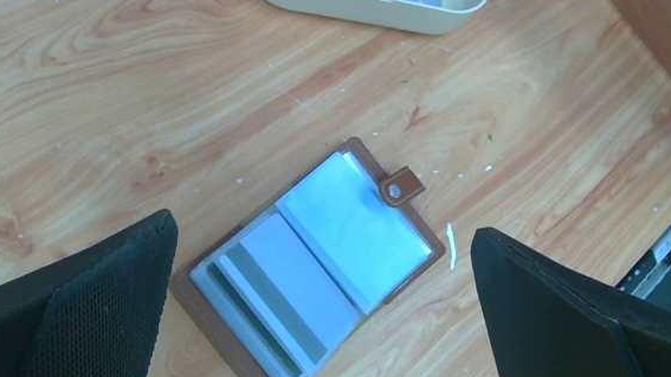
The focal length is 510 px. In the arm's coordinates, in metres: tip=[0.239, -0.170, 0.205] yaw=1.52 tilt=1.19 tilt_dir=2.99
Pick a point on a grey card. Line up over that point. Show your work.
Grey card: pixel (282, 292)
Going straight down, the gripper lands at: (252, 277)
Error right in the picture ≈ 0.019 m
Error up in the picture ≈ -0.007 m
Picture right, in the arm's axes = (cos(yaw), sin(yaw)) = (cos(1.52), sin(1.52)) = (0.051, 0.999)
Picture up, in the arm's axes = (-sin(yaw), cos(yaw)) = (-0.999, 0.051)
Move = error right × picture right + error up × picture up = 0.019 × (0.051, 0.999) + (-0.007) × (-0.999, 0.051) = (0.008, 0.019) m
New position = tip + move = (0.239, -0.170) + (0.008, 0.019) = (0.247, -0.151) m
Distance to move = √(0.008² + 0.019²) = 0.021 m
Already lined up (within 0.02 m)? 0.021 ≥ 0.02, so no
